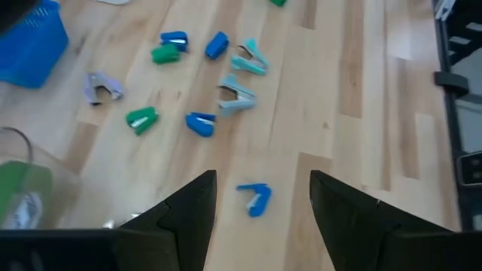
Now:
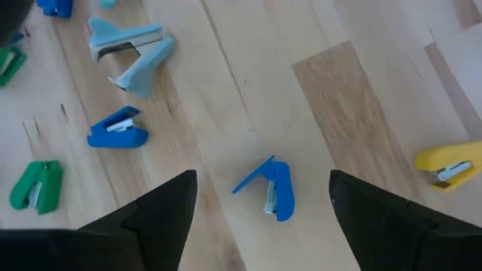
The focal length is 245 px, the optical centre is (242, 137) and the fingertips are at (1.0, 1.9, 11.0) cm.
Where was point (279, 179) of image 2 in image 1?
[263, 195]
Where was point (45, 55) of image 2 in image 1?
[189, 66]
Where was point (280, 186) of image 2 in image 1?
[262, 198]
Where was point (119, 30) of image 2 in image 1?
[236, 83]
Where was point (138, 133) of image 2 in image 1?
[209, 130]
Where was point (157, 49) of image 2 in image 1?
[246, 102]
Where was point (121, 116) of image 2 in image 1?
[208, 117]
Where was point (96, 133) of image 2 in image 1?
[191, 116]
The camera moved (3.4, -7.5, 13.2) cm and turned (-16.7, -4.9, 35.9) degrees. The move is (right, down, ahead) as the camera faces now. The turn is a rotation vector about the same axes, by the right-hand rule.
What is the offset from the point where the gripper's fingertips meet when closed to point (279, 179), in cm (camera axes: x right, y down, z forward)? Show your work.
Match in image 1: (263, 195)
Lens distortion: small
With the camera's turn undone = (263, 195) rotated by (16.7, 4.9, -35.9) degrees = (291, 98)
Disparity in y = 98 − 179 = -81 px
Pixels from centre = 98 − 137 = -39 px
Depth = (focal length × move down − pixels from centre × move ahead) / disparity = (245 × (-7.5) − (-39) × 13.2) / (-81) = (-1837.5 − (-514.8)) / (-81) = -1322.7 / (-81) = 16.3 cm
Right of the camera = (x − centre x) × depth / focal length = (279 − 242) × 16.3 / 245 = 2.5 cm
Down from the camera = (y − centre y) × depth / focal length = (179 − 137) × 16.3 / 245 = 2.8 cm
From the fingertips = (right, down, depth) − fingertips = (2.5, 2.8, 16.3) − (1.0, 1.9, 11.0) = (1.5, 0.9, 5.3) cm
Between the fingers? no
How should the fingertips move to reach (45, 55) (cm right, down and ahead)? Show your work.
Match in image 1: (189, 66)
Lens distortion: small
With the camera's turn undone = (189, 66) rotated by (16.7, 4.9, -35.9) degrees = (148, 32)
Disparity in x = 148 − 45 = 103 px
Pixels from centre = 148 − 242 = -94 px
Depth = (focal length × move right − pixels from centre × move ahead) / disparity = (245 × 3.4 − (-94) × 13.2) / 103 = (833 − (-1240.8)) / 103 = 2073.8 / 103 = 20.1 cm
Right of the camera ≈ -16.4 cm
Down from the camera ≈ -6.9 cm
From the fingertips = (right, down, depth) − fingertips = (-16.4, -6.9, 20.1) − (1.0, 1.9, 11.0) = (-17.4, -8.8, 9.1) cm
Between the fingers? no
